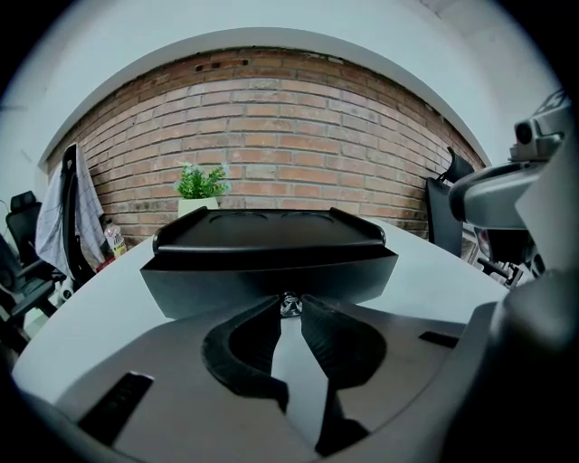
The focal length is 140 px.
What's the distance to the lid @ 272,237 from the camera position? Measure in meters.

Around 0.141 m.

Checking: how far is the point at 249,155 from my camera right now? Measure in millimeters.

About 458 mm from the camera.

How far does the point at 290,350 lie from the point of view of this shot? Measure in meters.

Maybe 0.098 m.

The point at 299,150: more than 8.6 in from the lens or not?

yes

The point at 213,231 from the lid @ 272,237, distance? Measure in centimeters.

Roughly 6.9 cm in a straight line.

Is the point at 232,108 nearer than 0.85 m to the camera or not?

yes

